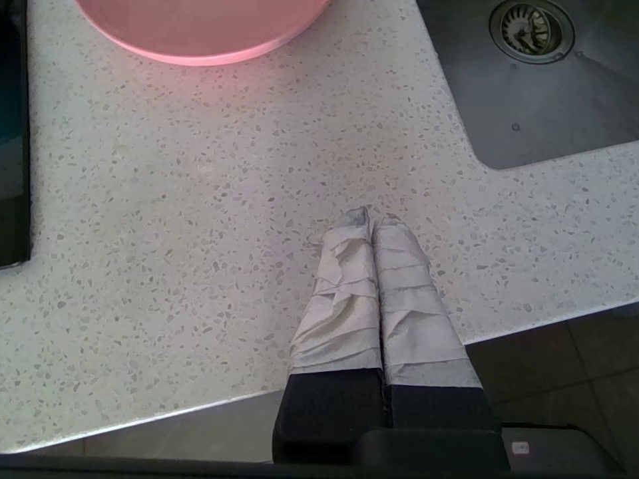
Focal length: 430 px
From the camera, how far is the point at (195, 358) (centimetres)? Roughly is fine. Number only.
25
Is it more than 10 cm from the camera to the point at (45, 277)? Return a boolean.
true
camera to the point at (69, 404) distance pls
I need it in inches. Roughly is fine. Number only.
10
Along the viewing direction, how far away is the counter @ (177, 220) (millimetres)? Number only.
275
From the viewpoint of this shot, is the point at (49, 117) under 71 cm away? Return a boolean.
true
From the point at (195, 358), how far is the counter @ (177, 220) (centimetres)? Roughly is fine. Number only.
9
